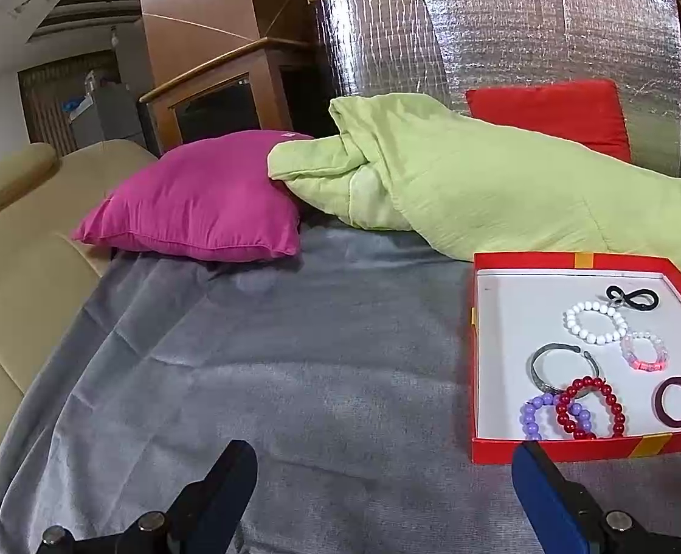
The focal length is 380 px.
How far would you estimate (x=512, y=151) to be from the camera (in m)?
0.425

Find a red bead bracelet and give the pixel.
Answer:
[590, 408]

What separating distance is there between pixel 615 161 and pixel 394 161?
12.42 inches

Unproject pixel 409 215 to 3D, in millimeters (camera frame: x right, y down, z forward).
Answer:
(85, -78, 460)

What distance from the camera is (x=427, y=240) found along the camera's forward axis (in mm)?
471

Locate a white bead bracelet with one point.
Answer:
(596,321)

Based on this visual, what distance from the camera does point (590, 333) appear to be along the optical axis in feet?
0.968

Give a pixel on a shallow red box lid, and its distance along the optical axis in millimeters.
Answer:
(595, 449), 187 millimeters

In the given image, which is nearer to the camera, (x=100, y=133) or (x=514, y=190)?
(x=514, y=190)

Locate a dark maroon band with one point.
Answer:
(675,402)

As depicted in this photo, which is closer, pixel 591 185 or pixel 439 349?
pixel 439 349

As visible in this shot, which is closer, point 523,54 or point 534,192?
point 534,192

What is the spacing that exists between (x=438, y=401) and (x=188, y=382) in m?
0.276

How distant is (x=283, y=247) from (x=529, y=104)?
2.392ft

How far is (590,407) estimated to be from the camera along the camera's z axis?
0.756ft

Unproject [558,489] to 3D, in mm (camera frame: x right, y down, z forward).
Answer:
(55, 52, 71)

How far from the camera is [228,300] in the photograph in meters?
0.548

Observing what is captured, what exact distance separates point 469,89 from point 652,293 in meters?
0.780

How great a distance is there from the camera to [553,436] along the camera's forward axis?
22.1 centimetres

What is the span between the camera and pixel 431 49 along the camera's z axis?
0.860 metres

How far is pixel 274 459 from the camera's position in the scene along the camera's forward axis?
26.8cm
